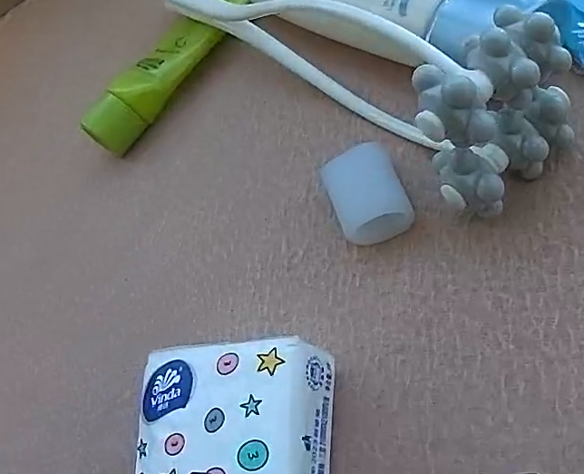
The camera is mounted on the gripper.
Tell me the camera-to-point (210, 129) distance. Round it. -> 0.23 meters
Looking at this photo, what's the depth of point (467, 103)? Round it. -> 0.12 meters
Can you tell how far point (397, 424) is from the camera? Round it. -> 0.14 meters
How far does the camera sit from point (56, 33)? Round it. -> 0.41 meters
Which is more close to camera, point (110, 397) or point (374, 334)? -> point (374, 334)
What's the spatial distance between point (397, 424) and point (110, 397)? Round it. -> 0.11 meters
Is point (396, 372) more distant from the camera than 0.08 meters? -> yes
